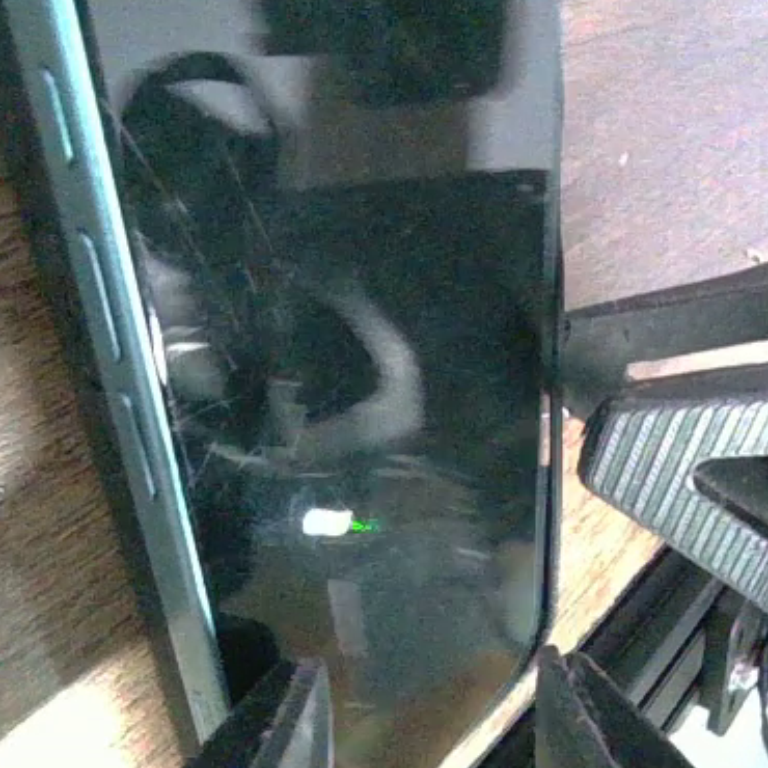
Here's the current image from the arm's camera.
**Question:** Before grasping the phone, what lateral and vertical alignment move is needed?
(1) left 1.3 centimetres, then up 6.5 centimetres (2) left 1.3 centimetres, then down 6.5 centimetres
**Answer:** 1

**Question:** How far ahead of the fingertips is the phone, measured along the gripper's pointing direction?
**Answer:** 1.2 centimetres

